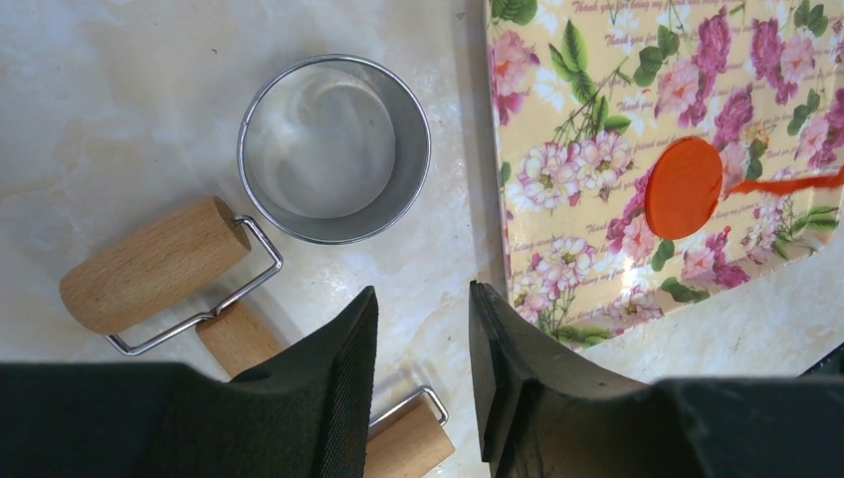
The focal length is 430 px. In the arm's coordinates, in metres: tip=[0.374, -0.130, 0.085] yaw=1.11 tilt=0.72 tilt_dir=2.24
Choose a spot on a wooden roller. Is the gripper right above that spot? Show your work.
Wooden roller: pixel (177, 253)
Spot straight below the gripper: (379, 248)
Offset right in the image ~ -0.081 m
Offset up in the image ~ 0.013 m
Image right, in the arm's axes = (cos(yaw), sin(yaw)) = (cos(1.11), sin(1.11)) = (0.445, 0.896)
Image up, in the arm's axes = (-sin(yaw), cos(yaw)) = (-0.896, 0.445)
Move = offset right * image right + offset up * image up = -0.081 * (0.445, 0.896) + 0.013 * (-0.896, 0.445) = (-0.048, -0.067) m
New position = tip + move = (0.374, -0.130) + (-0.048, -0.067) = (0.326, -0.197) m
Length of the move = sqrt((-0.048)**2 + (-0.067)**2) = 0.082 m
Lined up (within 0.02 m)? 0.082 >= 0.02, so no
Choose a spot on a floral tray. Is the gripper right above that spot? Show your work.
Floral tray: pixel (622, 75)
Spot straight below the gripper: (379, 248)
Offset right in the image ~ 0.135 m
Offset up in the image ~ 0.088 m
Image right, in the arm's axes = (cos(yaw), sin(yaw)) = (cos(1.11), sin(1.11)) = (0.445, 0.896)
Image up, in the arm's axes = (-sin(yaw), cos(yaw)) = (-0.896, 0.445)
Move = offset right * image right + offset up * image up = 0.135 * (0.445, 0.896) + 0.088 * (-0.896, 0.445) = (-0.019, 0.160) m
New position = tip + move = (0.374, -0.130) + (-0.019, 0.160) = (0.355, 0.030) m
Length of the move = sqrt((-0.019)**2 + 0.160**2) = 0.161 m
Lined up (within 0.02 m)? 0.161 >= 0.02, so no
